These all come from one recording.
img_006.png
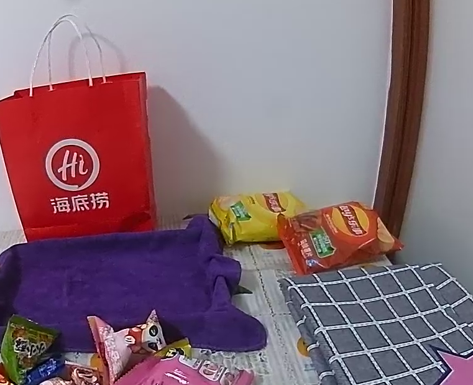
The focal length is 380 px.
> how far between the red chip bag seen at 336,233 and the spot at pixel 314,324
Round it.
20cm
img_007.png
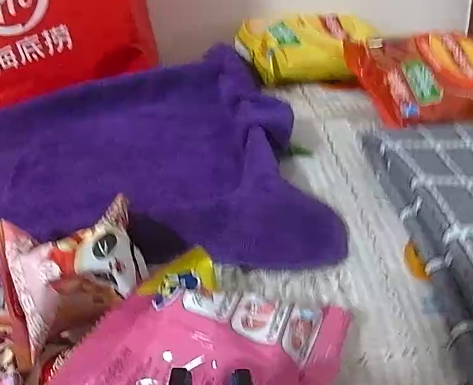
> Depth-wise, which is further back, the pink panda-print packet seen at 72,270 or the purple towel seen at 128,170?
The purple towel
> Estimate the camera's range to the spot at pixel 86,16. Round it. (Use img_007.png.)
33cm
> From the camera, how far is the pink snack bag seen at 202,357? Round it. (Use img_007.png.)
13cm
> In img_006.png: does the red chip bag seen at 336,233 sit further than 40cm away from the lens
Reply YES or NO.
YES
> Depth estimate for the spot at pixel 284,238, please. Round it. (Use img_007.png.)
21cm
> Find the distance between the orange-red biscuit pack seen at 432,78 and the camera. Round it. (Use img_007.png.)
31cm
